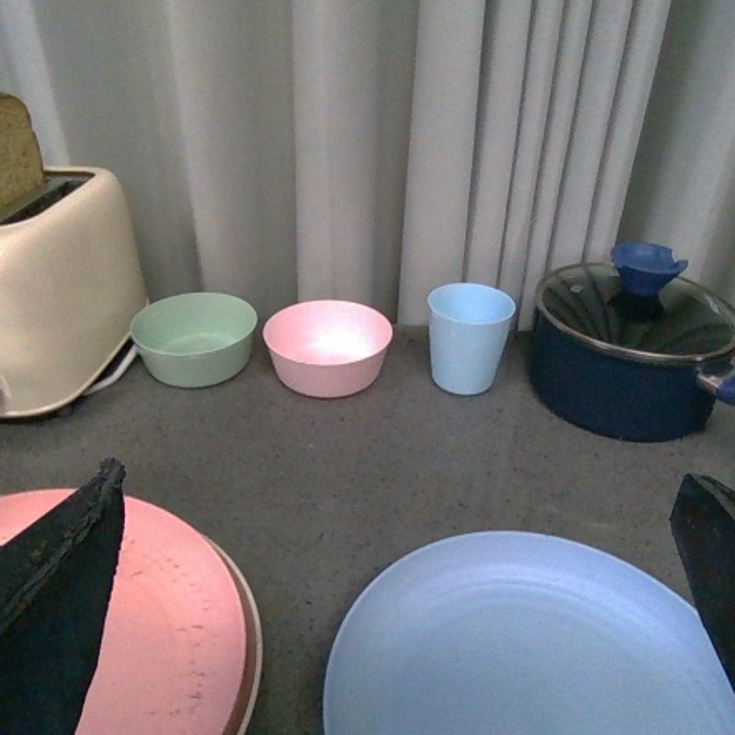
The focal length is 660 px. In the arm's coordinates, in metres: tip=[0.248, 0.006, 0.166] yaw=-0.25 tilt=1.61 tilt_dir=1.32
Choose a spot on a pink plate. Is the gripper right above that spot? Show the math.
Pink plate: pixel (178, 669)
Spot straight below the gripper: below the picture
Error right in the picture ≈ -0.103 m
Error up in the picture ≈ 0.153 m
Picture right, in the arm's axes = (cos(yaw), sin(yaw)) = (cos(-0.25), sin(-0.25)) = (0.969, -0.247)
Picture up, in the arm's axes = (-sin(yaw), cos(yaw)) = (0.247, 0.969)
Move = error right × picture right + error up × picture up = -0.103 × (0.969, -0.247) + 0.153 × (0.247, 0.969) = (-0.062, 0.174) m
Target = tip + move = (0.248, 0.006) + (-0.062, 0.174) = (0.186, 0.180) m
Distance to move = √((-0.062)² + 0.174²) = 0.185 m
Lined up (within 0.02 m)? 0.185 ≥ 0.02, so no
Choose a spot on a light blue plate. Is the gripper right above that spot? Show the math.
Light blue plate: pixel (514, 634)
Spot straight below the gripper: below the picture
Error right in the picture ≈ 0.085 m
Error up in the picture ≈ 0.184 m
Picture right, in the arm's axes = (cos(yaw), sin(yaw)) = (cos(-0.25), sin(-0.25)) = (0.969, -0.247)
Picture up, in the arm's axes = (-sin(yaw), cos(yaw)) = (0.247, 0.969)
Move = error right × picture right + error up × picture up = 0.085 × (0.969, -0.247) + 0.184 × (0.247, 0.969) = (0.128, 0.157) m
Target = tip + move = (0.248, 0.006) + (0.128, 0.157) = (0.376, 0.163) m
Distance to move = √(0.128² + 0.157²) = 0.203 m
Lined up (within 0.02 m)? 0.203 ≥ 0.02, so no
